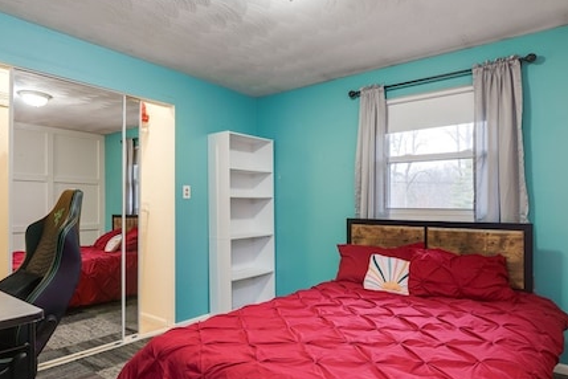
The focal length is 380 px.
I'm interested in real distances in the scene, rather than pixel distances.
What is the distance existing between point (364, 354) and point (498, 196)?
6.12 ft

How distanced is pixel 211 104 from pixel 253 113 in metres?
0.67

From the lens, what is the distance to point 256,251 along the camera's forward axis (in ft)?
14.4

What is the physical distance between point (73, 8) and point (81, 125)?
1084 mm

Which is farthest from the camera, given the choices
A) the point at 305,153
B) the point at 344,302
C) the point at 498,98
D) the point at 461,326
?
the point at 305,153

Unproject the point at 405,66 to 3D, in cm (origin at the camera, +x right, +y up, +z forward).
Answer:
(110, 110, 340)

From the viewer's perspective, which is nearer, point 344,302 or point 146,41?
point 344,302

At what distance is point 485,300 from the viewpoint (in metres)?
2.36

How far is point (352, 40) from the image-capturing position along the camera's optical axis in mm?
2967

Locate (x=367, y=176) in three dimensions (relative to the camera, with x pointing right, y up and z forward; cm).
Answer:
(77, 11, 343)

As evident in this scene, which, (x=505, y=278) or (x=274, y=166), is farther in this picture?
(x=274, y=166)

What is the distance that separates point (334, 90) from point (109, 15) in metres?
2.11

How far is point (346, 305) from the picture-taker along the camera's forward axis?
7.60 ft

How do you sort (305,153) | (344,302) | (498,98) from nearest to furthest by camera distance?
(344,302) → (498,98) → (305,153)

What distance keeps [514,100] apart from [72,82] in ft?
10.8

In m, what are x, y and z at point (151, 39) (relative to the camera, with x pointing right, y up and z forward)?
(-1.00, 1.14, 2.99)

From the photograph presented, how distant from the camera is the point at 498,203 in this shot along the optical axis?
9.08 ft

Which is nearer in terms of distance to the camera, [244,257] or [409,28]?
[409,28]

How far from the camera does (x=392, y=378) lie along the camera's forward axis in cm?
133

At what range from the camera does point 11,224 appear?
2693mm

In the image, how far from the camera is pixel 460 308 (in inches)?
86.9

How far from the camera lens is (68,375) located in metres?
2.72

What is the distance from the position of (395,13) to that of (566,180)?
5.46 feet
